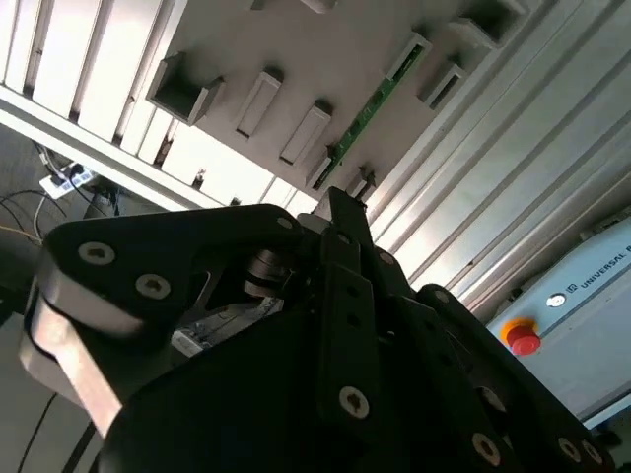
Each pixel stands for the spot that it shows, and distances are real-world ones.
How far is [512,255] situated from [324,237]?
340 mm

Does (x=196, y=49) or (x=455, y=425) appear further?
(x=196, y=49)

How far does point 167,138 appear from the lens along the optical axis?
35.5 centimetres

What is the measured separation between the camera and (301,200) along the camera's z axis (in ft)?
1.235

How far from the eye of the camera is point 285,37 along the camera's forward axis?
0.966ft

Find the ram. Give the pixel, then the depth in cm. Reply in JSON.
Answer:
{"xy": [372, 107], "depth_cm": 30.5}

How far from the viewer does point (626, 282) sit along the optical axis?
36.7cm

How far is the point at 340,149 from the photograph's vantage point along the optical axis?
323mm

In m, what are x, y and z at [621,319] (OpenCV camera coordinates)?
(0.314, 0.088, 0.394)

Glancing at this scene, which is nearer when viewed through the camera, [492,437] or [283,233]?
[492,437]

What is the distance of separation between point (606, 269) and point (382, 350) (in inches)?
14.30

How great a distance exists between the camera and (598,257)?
1.144ft

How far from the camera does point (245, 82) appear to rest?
1.025ft

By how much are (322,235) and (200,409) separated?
7.3cm

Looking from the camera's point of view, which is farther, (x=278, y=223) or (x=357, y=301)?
(x=278, y=223)

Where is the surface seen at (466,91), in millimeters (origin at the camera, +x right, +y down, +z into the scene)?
(124, -116, 316)

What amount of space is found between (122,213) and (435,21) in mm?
1307

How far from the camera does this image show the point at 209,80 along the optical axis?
313 millimetres
